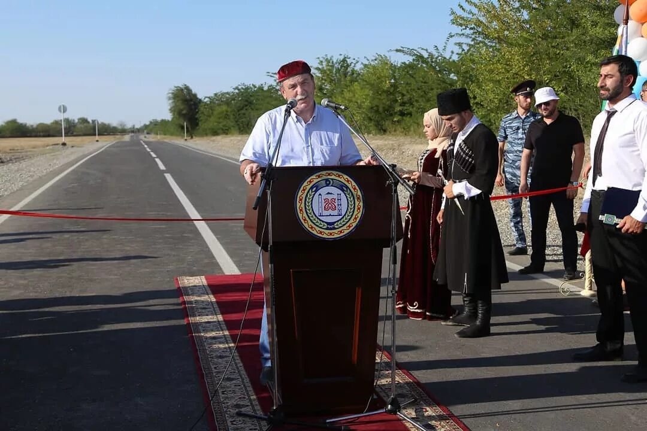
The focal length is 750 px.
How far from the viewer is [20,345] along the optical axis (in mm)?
5738

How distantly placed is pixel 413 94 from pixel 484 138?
1087 inches

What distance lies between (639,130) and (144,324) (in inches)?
162

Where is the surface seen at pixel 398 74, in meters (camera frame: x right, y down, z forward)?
(3.39, -6.37, 33.97)

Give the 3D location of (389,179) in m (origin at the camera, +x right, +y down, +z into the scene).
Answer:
(0.35, -0.19, 3.96)

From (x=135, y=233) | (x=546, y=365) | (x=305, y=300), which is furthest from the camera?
(x=135, y=233)

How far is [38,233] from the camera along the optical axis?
11.6 metres

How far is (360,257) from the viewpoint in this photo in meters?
4.00

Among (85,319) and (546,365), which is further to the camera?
(85,319)

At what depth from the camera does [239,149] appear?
46156 mm

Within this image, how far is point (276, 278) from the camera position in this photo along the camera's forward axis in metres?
3.94

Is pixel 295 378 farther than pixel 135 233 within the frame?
No

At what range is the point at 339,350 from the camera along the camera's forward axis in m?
4.08

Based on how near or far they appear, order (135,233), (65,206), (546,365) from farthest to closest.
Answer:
(65,206), (135,233), (546,365)

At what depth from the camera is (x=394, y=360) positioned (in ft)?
13.4

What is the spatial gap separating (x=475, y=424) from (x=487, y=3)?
2042 centimetres

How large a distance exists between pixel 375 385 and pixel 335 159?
1.44m

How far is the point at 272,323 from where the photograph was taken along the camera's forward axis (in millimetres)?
4062

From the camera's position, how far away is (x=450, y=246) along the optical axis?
5988 mm

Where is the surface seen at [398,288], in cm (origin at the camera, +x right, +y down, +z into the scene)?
(67, 65, 673)

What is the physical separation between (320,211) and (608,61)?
8.09ft

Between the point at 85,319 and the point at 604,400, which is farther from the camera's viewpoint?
the point at 85,319

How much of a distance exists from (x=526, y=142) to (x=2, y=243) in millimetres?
7253
